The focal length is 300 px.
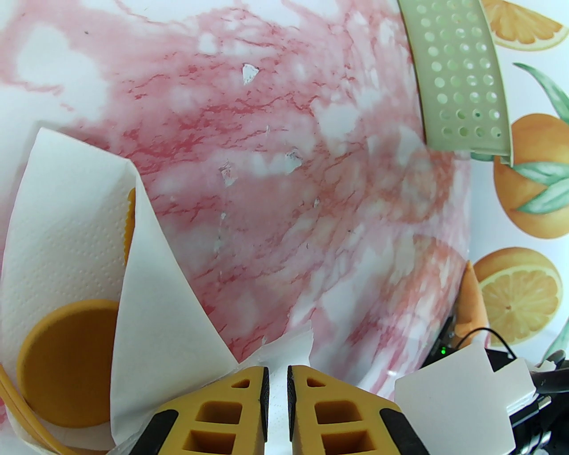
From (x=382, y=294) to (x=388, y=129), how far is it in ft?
0.360

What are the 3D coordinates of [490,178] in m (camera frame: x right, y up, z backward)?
(0.458, 0.107, -0.511)

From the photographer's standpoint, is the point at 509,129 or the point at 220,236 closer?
the point at 220,236

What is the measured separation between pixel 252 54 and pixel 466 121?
19.7 centimetres

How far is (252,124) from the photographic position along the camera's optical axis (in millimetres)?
99

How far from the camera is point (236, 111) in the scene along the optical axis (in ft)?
0.306

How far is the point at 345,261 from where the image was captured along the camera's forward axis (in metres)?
0.150

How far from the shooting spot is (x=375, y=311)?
0.188 meters

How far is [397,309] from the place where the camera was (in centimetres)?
22.0

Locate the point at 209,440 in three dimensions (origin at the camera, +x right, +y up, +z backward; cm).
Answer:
(-1.6, -5.2, -5.8)

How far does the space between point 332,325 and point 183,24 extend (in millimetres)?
149

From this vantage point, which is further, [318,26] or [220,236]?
[318,26]

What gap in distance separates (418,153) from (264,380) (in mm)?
217

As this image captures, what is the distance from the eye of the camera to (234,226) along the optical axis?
0.323ft

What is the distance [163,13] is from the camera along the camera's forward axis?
68 mm

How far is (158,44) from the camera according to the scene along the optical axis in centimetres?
6.9

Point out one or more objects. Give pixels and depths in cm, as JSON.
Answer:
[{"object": "orange spoon bowl", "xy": [66, 360], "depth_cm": 5.5}, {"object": "fork", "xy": [130, 217], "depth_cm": 7.0}, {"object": "green basket", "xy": [462, 75], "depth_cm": 18.5}]

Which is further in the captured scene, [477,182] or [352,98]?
[477,182]
